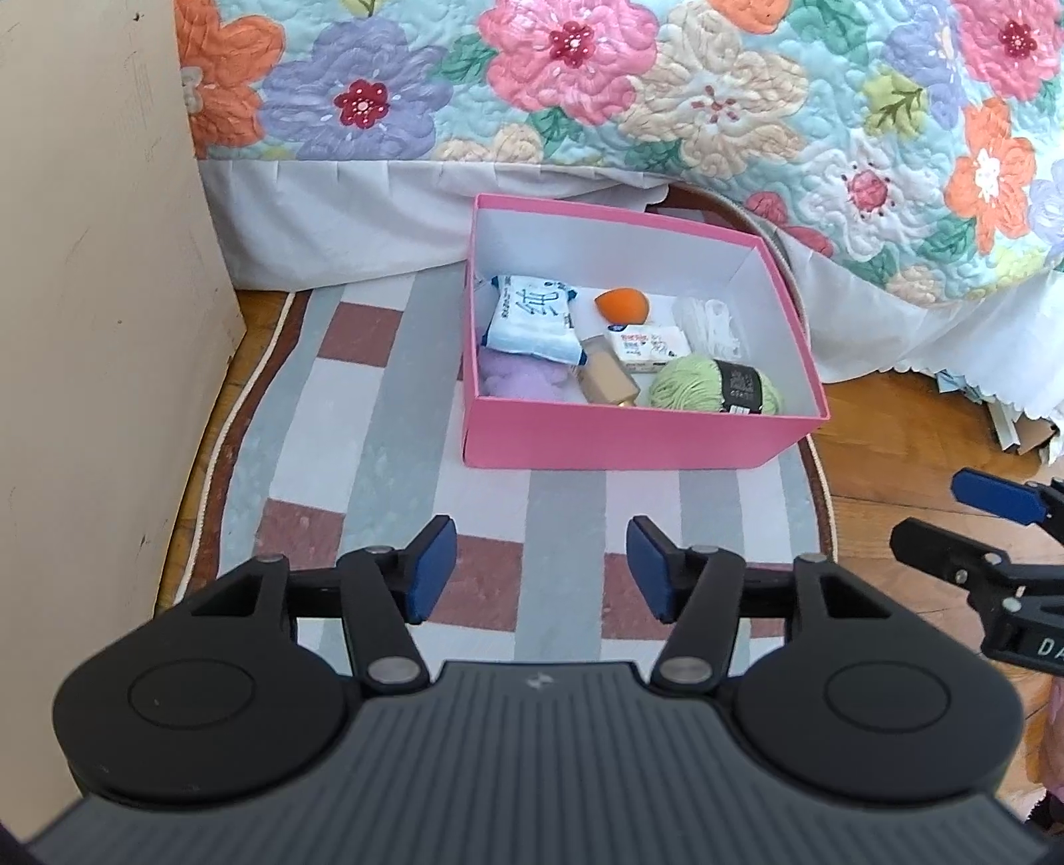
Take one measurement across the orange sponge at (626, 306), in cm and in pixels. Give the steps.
Physical span ≈ 5.1 cm
Endpoints: (597, 310), (649, 304)
Apparent span = sqrt((649 - 597)^2 + (310 - 304)^2) = 52 px
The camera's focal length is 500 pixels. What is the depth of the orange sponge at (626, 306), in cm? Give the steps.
Distance = focal length * physical span / apparent span = 500 * 5.1 / 52 = 49.0 cm
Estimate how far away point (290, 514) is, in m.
0.341
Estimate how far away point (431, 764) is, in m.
0.044
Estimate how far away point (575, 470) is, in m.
0.411
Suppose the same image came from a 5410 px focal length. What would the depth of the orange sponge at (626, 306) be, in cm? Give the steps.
Distance = focal length * physical span / apparent span = 5410 * 5.1 / 52 = 530.6 cm
